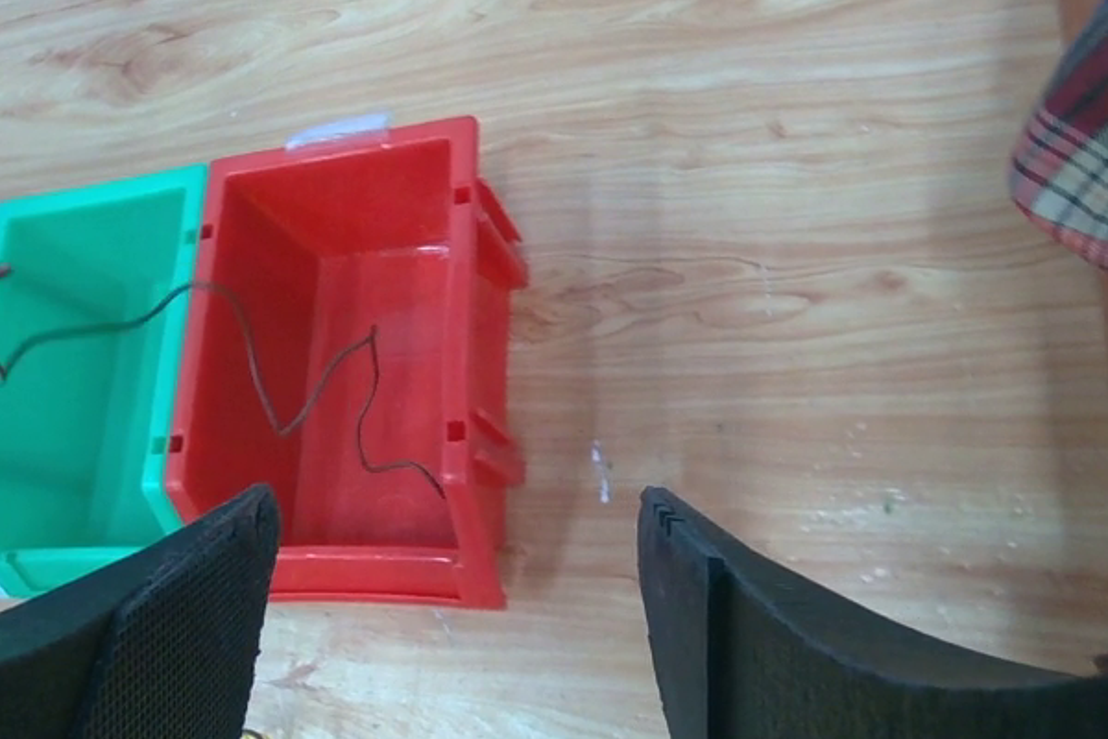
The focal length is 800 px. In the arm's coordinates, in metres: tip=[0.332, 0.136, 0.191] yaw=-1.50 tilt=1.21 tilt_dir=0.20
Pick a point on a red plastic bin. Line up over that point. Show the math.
Red plastic bin: pixel (355, 148)
Spot straight below the gripper: (624, 595)
Error right in the picture ≈ -0.084 m
Error up in the picture ≈ 0.165 m
Picture right, in the arm's axes = (cos(yaw), sin(yaw)) = (cos(-1.50), sin(-1.50)) = (0.071, -0.997)
Picture up, in the arm's axes = (-sin(yaw), cos(yaw)) = (0.997, 0.071)
Move = error right · picture right + error up · picture up = -0.084 · (0.071, -0.997) + 0.165 · (0.997, 0.071) = (0.159, 0.095) m
New position = tip + move = (0.332, 0.136) + (0.159, 0.095) = (0.491, 0.231) m
Distance to move = √(0.159² + 0.095²) = 0.185 m
Lined up already (within 0.02 m)? 0.185 ≥ 0.02, so no
